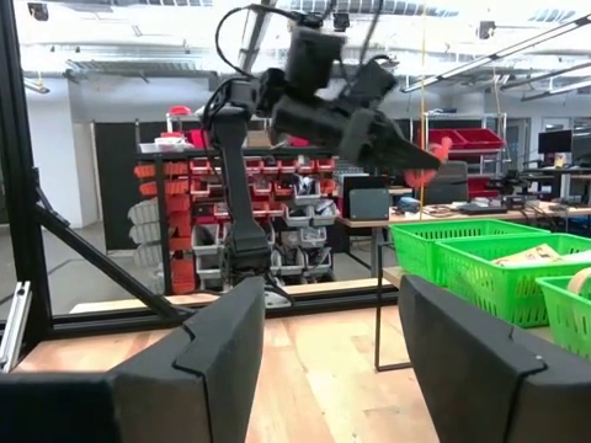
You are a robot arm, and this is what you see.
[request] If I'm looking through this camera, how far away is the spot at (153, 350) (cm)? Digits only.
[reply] 6.4
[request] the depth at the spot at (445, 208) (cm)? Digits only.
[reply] 270.7
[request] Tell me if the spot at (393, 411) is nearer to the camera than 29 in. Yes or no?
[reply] Yes.
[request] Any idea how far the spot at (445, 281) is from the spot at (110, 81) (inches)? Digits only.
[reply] 211.4
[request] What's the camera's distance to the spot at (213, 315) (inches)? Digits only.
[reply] 3.1
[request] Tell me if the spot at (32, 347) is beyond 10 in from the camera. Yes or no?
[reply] Yes.
